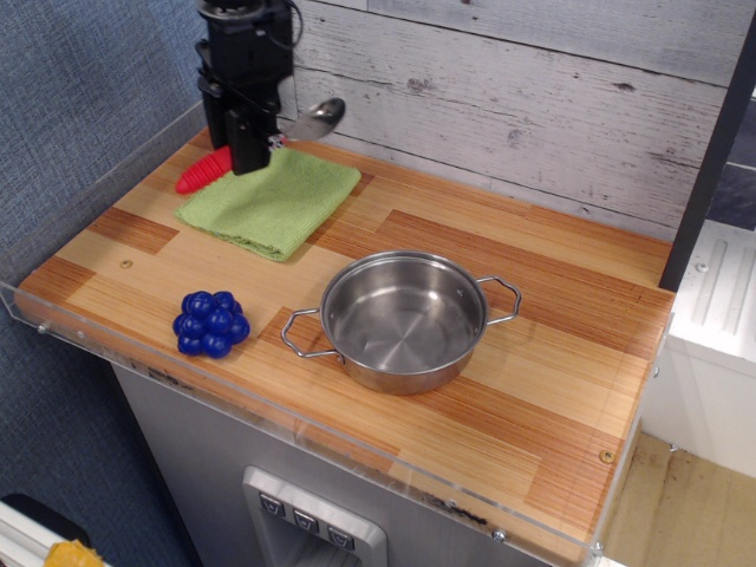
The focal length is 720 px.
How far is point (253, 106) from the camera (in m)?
0.448
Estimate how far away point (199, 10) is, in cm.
41.8
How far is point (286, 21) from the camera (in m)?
0.439
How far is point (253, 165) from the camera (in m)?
0.486
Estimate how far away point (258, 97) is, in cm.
43.6
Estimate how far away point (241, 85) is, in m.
0.445
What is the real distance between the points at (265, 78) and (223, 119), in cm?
5.2
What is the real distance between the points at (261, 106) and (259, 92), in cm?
1.7
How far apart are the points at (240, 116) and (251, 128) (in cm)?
1.2
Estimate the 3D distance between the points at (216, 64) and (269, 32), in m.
0.040
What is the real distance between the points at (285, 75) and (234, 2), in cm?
5.8
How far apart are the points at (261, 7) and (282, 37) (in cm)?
2.5
